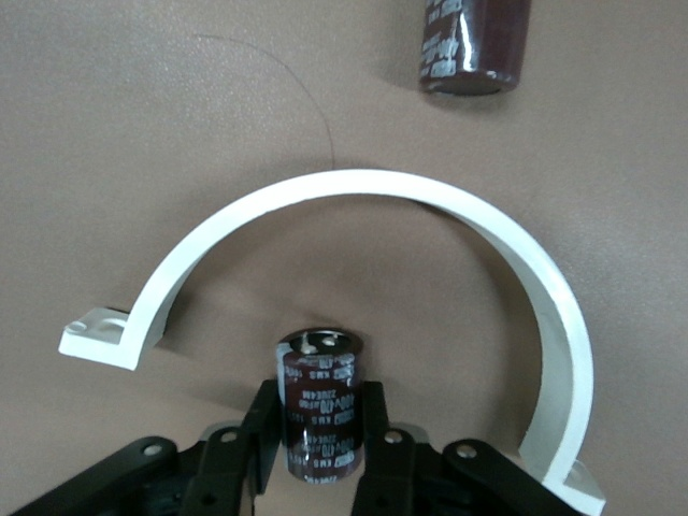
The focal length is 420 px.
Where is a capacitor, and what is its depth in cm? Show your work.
Position in the image: (318, 402)
Opposite edges: (318, 328), (320, 483)
Size in pixels = sqrt((320 - 318)**2 + (483 - 328)**2) = 155 px
Physical size ~ 5.2 cm
Distance = focal length * physical size / size in pixels = 420 * 5.2 / 155 = 14.1 cm
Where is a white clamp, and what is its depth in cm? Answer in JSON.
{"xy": [356, 185], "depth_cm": 12.8}
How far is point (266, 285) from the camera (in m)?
0.154
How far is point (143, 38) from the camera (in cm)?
13.5
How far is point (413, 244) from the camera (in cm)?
15.3
